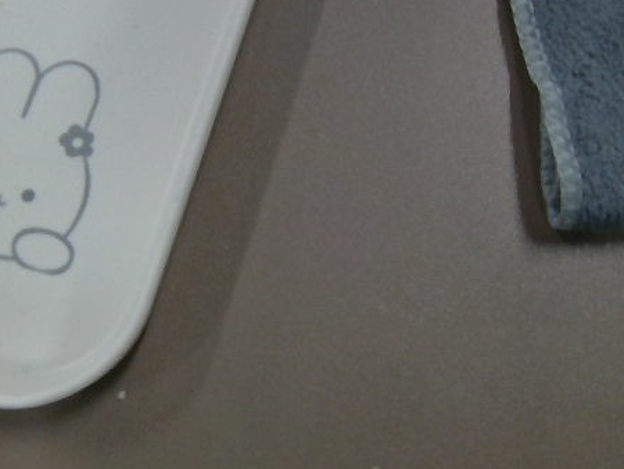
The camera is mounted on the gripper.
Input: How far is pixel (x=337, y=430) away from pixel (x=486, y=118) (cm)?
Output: 9.7 cm
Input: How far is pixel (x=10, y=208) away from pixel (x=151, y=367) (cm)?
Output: 6.3 cm
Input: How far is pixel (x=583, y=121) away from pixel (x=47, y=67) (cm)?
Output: 15.6 cm
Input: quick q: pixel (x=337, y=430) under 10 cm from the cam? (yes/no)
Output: no
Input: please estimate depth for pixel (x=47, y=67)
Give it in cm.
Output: 19.7 cm
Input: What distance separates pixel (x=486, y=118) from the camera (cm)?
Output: 18.5 cm
